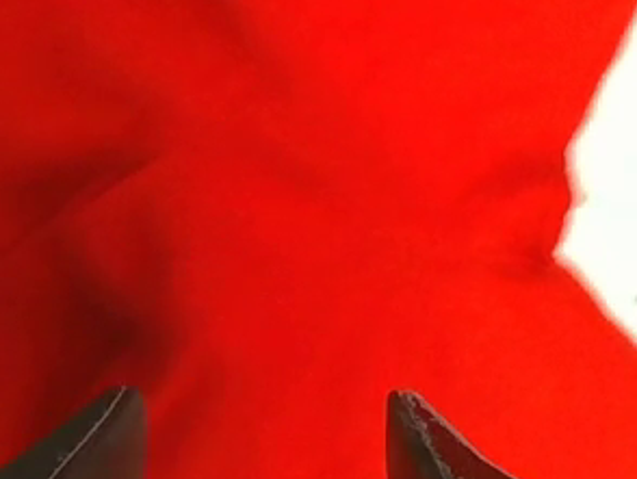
(1) Find the distance between the point at [575, 272] and the camera.
Solution: 30.5 centimetres
(2) camera distance: the point at [232, 219] less than the point at [443, 248]?
Solution: Yes
(3) What's the range from the camera to the point at [289, 254]?
Solution: 22.4 centimetres
(4) Estimate the distance that separates the point at [443, 248] and the point at [232, 219].
Solution: 7.6 centimetres
(5) Tell me the distance from the viewpoint to the point at [29, 217].
Solution: 18.0 centimetres
(6) Compute the depth of the point at [230, 337] in camera coordinates.
Solution: 21.6 centimetres
